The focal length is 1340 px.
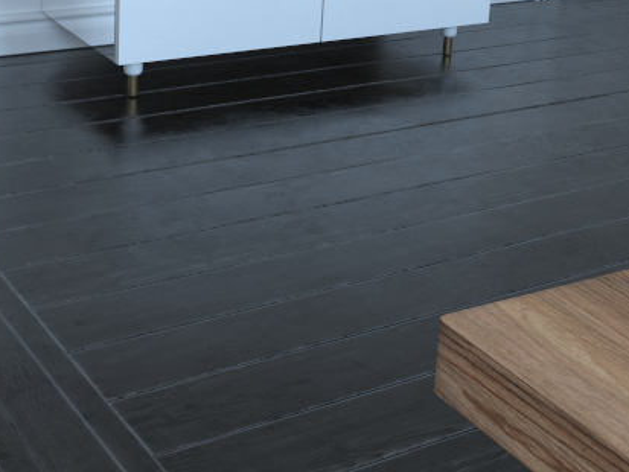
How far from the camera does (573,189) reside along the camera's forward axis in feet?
10.4

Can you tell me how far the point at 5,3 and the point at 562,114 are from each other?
62.9 inches

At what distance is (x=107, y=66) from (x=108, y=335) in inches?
61.1

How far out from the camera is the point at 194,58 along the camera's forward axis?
155 inches

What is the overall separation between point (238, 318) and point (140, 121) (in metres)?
1.07

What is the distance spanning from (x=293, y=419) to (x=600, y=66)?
2237mm

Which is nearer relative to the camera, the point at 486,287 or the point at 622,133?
the point at 486,287

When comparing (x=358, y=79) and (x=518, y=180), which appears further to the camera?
(x=358, y=79)

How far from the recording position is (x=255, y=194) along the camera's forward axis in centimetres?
304

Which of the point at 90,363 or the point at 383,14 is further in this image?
the point at 383,14

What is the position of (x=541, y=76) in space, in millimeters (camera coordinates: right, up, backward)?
(676, 470, -3954)

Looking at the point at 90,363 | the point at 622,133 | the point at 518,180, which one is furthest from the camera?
the point at 622,133

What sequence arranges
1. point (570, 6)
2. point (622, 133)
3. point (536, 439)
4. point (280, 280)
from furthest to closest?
point (570, 6), point (622, 133), point (280, 280), point (536, 439)

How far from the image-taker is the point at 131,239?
9.19 ft

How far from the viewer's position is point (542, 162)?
3.31 m

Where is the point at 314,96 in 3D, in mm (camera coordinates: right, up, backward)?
(-1, 381, -3681)

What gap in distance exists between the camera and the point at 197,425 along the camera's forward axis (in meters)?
2.20

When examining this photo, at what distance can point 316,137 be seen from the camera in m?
3.39

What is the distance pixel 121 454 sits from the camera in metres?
2.12

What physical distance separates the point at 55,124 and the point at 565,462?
2645mm

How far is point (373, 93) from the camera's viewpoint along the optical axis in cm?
373

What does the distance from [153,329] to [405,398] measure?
0.48m

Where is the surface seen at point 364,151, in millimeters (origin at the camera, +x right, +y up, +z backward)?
(123, 208, -3321)
